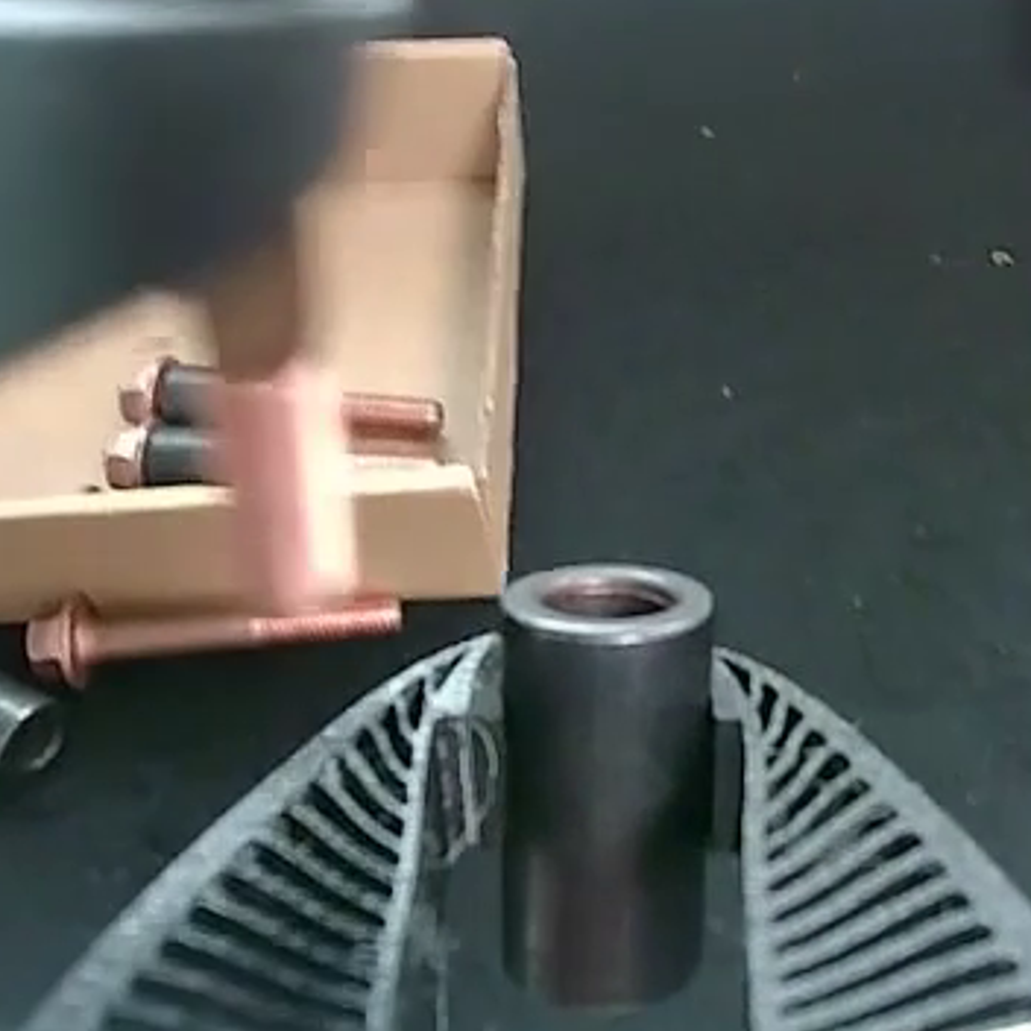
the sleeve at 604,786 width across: 2.0 cm
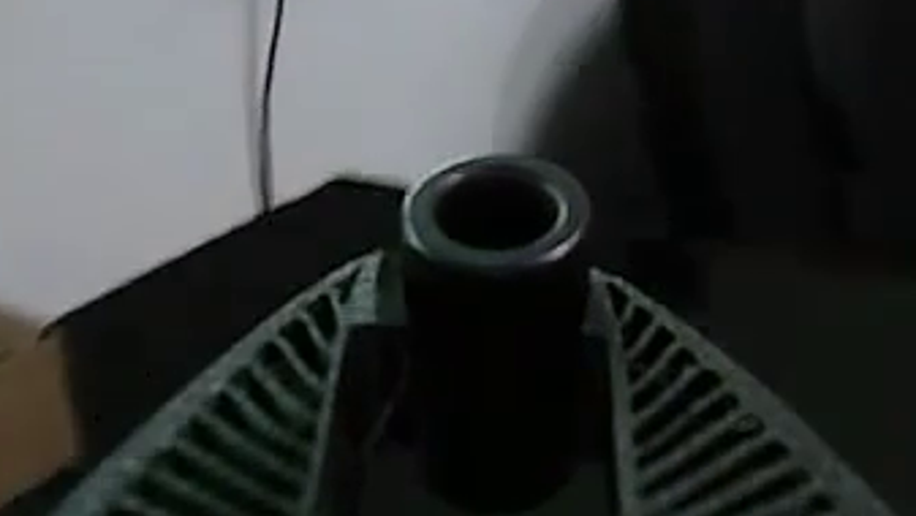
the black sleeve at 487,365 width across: 1.7 cm
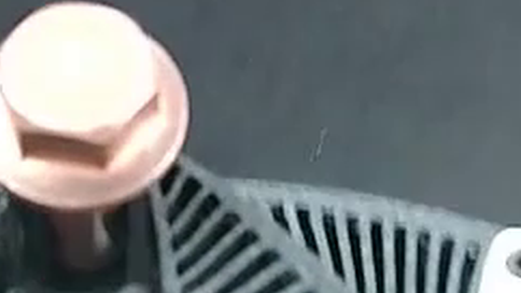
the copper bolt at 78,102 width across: 2.3 cm
